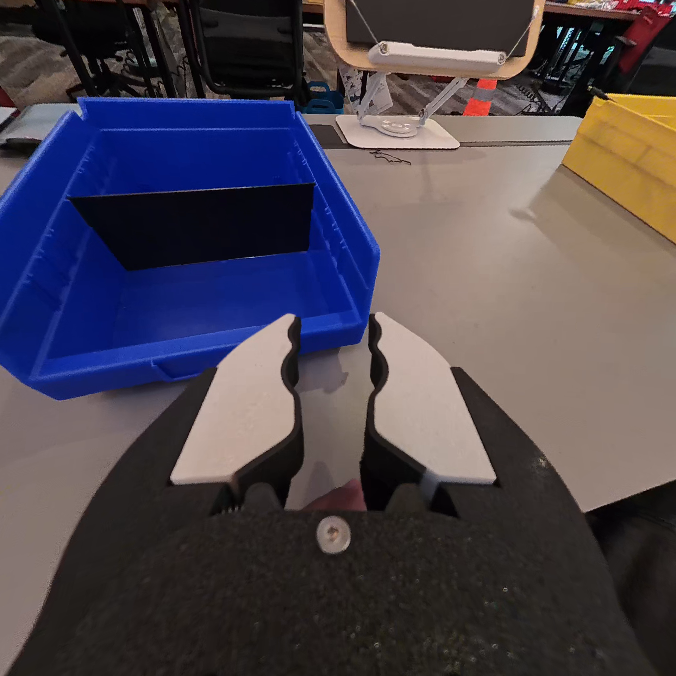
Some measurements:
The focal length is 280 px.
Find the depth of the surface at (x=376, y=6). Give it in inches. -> 14.9 inches
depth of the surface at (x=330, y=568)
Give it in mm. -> 45 millimeters
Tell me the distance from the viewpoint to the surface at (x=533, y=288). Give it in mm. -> 320 millimeters
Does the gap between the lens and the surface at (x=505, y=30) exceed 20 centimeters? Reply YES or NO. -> YES
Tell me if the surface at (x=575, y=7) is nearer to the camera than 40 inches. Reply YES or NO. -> NO
